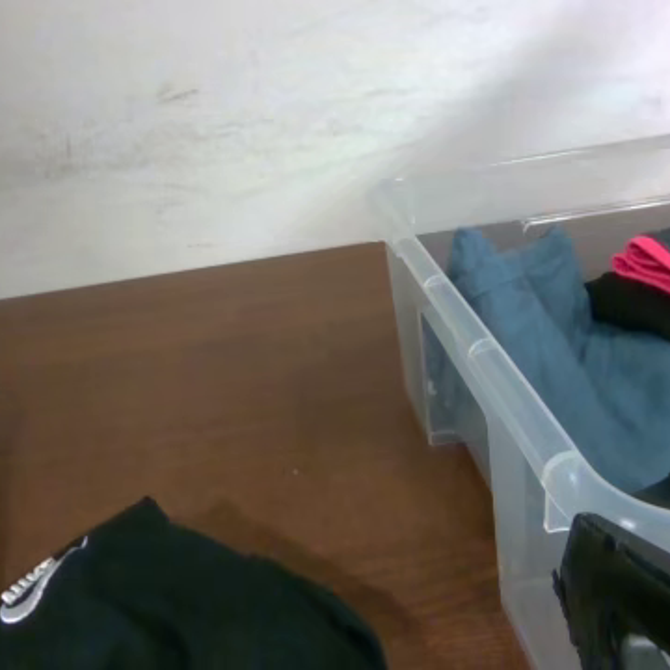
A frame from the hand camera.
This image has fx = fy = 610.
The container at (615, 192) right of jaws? yes
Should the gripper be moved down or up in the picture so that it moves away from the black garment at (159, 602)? up
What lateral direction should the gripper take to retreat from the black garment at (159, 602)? right
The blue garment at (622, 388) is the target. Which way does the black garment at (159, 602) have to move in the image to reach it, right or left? right
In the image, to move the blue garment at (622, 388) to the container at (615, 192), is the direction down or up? up
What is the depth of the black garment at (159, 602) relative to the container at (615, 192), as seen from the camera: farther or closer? closer
